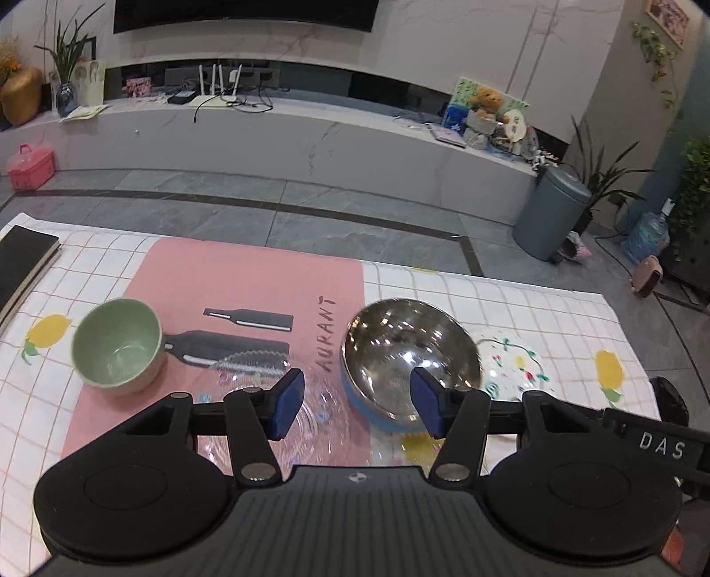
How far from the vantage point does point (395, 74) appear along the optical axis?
1.216 m

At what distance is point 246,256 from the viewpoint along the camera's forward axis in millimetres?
408

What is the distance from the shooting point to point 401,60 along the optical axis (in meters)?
1.162

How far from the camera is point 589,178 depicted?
1.326 metres

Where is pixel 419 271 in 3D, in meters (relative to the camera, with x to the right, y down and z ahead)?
(0.088, -0.035, 0.458)

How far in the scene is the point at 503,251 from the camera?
132.3 centimetres

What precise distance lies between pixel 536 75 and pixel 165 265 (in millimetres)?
1685

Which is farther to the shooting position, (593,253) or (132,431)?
(593,253)

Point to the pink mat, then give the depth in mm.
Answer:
(249,284), 377 mm

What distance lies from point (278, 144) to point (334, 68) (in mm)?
457

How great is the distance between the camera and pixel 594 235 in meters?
1.790

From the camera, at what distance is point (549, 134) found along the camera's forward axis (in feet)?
4.480

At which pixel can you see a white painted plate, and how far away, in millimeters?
(515, 368), 363 millimeters

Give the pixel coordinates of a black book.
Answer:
(22, 266)

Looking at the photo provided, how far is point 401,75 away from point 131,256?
135.3cm

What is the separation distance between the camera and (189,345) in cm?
30.2

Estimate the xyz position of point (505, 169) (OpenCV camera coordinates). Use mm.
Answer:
(661, -563, 1282)

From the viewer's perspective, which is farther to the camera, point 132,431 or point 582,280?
point 582,280

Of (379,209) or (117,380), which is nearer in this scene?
(117,380)

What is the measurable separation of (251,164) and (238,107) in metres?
0.254

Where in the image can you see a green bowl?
[116,346]
